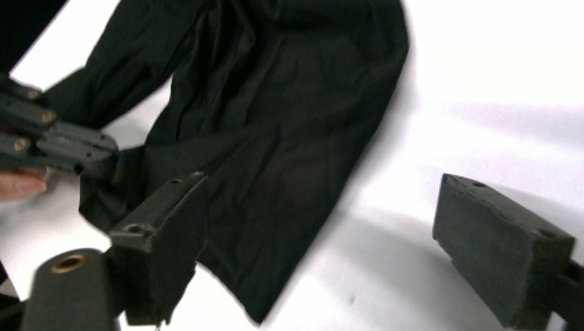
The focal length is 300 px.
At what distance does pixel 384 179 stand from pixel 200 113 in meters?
0.131

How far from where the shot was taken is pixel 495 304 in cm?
7.1

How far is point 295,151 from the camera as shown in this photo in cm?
15.6

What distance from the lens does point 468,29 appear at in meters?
0.137

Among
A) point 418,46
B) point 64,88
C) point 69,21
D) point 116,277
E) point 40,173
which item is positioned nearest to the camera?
point 116,277

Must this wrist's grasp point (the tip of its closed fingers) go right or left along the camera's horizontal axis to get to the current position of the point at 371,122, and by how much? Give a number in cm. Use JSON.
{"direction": "right", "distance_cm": 2.9}

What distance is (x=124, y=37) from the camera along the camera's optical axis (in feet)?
1.001

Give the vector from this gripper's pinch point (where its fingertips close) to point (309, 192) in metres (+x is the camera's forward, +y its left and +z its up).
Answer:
(0.030, 0.000, -0.004)

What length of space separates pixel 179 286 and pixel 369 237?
0.076 metres

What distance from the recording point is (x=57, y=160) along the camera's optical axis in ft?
0.562

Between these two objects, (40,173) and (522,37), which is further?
(40,173)

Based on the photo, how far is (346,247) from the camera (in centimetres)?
12.5

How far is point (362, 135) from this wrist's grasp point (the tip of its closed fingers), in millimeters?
44

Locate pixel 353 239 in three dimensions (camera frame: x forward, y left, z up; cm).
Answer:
(12.5, -2.6, -3.0)

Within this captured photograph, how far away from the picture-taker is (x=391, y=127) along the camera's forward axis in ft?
0.446

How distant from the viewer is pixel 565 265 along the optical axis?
0.059 metres

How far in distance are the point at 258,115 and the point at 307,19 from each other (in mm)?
63

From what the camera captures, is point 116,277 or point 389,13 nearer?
point 116,277

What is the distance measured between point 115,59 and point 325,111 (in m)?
0.230

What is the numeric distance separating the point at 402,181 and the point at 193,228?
0.085 meters

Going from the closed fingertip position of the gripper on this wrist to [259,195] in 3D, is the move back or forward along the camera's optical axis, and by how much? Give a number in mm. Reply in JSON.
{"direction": "forward", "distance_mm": 43}

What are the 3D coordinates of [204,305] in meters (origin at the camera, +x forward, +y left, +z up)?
(0.146, 0.042, -0.068)

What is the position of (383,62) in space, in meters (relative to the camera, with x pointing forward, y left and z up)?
(0.150, -0.047, 0.052)

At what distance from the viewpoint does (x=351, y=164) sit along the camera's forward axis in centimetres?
13.8

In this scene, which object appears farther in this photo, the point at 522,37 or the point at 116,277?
the point at 522,37

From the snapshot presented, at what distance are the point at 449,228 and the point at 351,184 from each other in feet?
0.170

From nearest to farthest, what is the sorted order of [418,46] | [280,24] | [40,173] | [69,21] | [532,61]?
[532,61] < [418,46] < [280,24] < [40,173] < [69,21]
